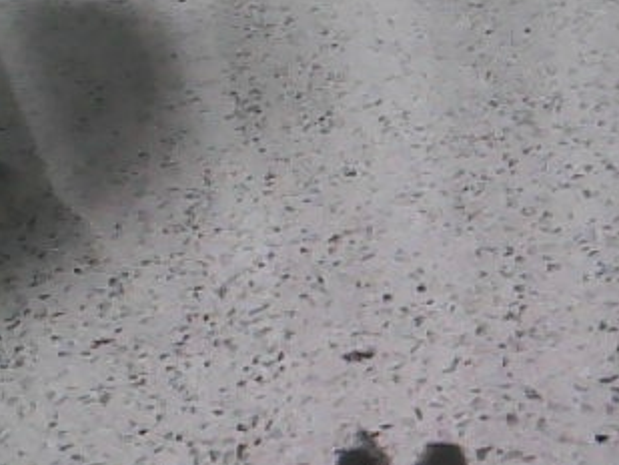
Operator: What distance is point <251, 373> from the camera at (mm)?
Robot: Approximately 194 millimetres
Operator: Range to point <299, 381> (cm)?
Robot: Approximately 19.0 centimetres
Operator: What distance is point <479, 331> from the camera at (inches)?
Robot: Approximately 7.6 inches
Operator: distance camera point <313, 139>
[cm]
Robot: Approximately 26.3 centimetres
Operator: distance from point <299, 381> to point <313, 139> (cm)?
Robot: Approximately 9.1 centimetres
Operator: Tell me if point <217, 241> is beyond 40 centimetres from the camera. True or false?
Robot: False
